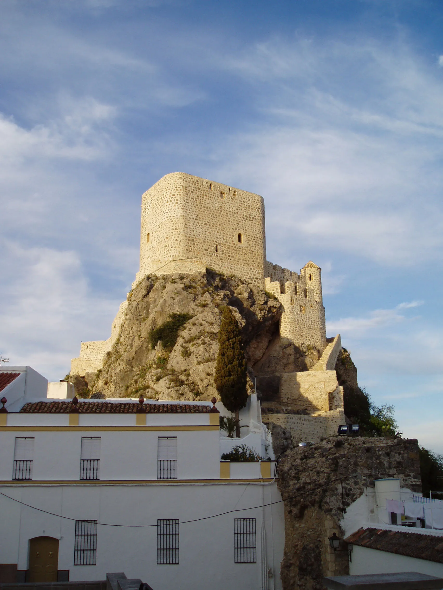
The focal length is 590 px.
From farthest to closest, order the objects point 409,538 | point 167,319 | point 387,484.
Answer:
point 167,319
point 387,484
point 409,538

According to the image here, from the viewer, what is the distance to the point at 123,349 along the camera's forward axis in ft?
137

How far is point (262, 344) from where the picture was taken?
1815 inches

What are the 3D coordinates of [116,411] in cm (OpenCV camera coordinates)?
(-355, 396, 2011)

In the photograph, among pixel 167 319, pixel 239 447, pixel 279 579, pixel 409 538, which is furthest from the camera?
pixel 167 319

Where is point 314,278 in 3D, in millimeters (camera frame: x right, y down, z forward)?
(7946, -1389, 50750)

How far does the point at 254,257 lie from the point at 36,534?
32383mm

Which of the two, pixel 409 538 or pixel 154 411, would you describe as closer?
pixel 409 538

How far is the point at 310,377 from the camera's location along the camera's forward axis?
139ft

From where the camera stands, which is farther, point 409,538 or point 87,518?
point 87,518

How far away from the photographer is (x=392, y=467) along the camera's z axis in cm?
1680

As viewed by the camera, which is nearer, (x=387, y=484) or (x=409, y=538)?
(x=409, y=538)

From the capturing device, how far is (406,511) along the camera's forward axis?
606 inches

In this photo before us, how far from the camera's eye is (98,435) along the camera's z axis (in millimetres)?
19844

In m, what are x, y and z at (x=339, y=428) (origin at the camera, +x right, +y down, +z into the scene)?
(5.17, 5.84, 25.95)

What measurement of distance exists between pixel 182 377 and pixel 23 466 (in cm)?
1723

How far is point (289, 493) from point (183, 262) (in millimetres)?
27262

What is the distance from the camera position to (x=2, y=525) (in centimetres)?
1844

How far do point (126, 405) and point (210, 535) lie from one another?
548cm

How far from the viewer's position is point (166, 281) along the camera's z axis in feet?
139

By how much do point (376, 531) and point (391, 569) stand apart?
1.59 meters

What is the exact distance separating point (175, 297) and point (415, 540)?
2944cm

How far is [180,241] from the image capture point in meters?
44.3
